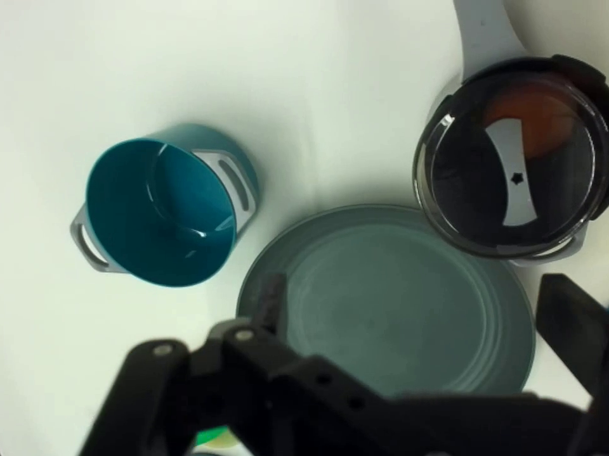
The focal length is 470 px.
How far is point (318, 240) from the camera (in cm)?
40.1
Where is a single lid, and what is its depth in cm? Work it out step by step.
Position in the image: (514, 168)
Edge pixels: (513, 71), (513, 257)
Apparent span = 257 − 71 = 186 px
Actual span ≈ 11.6 cm
Depth = focal length × actual span ÷ apparent span = 470 × 11.6 ÷ 186 = 29.3 cm
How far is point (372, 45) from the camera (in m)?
0.343
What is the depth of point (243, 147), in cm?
39.1
